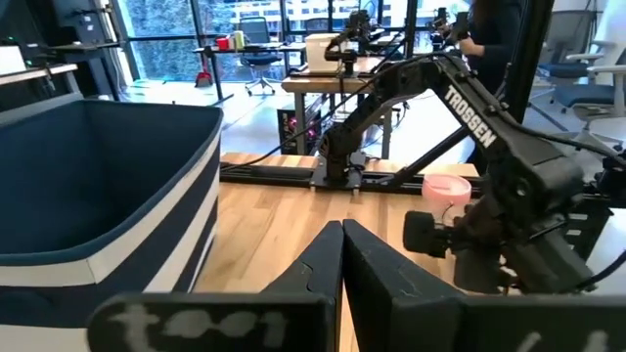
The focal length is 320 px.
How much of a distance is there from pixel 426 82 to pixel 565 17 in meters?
4.402

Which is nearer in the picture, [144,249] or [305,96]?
[144,249]

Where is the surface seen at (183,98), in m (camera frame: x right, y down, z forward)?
(-1.978, -1.219, 4.738)

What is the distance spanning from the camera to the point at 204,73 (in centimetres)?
514.3

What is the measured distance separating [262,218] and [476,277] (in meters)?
0.449

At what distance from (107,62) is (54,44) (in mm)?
647

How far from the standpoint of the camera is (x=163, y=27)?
5084mm

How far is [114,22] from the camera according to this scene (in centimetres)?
475.6

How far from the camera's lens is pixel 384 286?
0.062m

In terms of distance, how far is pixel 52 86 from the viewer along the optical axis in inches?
136.40

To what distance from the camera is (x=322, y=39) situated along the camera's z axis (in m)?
2.310

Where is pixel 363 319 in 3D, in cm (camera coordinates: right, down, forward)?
(1.2, 3.5, 7.9)

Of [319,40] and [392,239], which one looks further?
[319,40]

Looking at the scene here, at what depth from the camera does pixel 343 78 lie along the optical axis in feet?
6.850

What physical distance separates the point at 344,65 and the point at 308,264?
2203 mm

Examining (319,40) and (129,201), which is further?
(319,40)

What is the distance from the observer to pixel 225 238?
0.662 metres

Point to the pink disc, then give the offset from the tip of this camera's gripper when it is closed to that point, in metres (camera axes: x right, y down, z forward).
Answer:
(449, 186), offset (0.264, -0.005, 0.536)
